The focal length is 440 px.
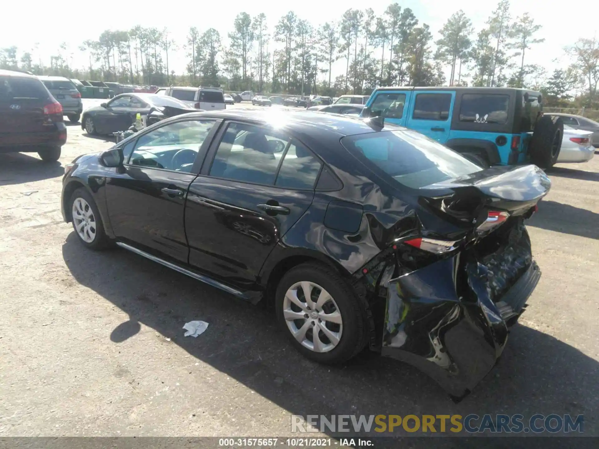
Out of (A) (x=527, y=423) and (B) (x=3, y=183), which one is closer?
(A) (x=527, y=423)

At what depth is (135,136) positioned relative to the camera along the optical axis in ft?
14.4

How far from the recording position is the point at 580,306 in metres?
3.94

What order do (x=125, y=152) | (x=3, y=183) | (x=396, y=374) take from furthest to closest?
(x=3, y=183)
(x=125, y=152)
(x=396, y=374)

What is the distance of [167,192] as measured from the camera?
12.5ft

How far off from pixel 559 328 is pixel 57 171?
8.98 meters

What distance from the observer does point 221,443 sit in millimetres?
2387

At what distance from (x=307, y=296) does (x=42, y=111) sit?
8250 mm

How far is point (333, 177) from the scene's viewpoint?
9.65 ft

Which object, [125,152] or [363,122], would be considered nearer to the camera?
[363,122]

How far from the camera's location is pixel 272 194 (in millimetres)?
3162

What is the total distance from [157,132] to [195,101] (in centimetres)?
1502

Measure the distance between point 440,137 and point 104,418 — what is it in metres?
7.12

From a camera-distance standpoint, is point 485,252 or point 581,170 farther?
point 581,170

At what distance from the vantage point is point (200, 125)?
387 centimetres

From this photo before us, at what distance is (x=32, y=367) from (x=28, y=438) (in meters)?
0.68

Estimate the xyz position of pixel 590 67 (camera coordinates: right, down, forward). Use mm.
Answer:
(28411, -15340, 43406)

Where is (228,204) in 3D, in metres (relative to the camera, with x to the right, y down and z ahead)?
(-0.54, -0.15, 3.36)

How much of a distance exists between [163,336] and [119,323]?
0.41 metres

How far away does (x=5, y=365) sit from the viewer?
293 centimetres

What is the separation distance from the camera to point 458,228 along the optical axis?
2527 millimetres

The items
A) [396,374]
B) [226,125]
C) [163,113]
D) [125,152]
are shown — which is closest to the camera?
[396,374]

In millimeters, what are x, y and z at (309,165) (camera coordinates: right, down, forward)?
(66, -409, 3094)
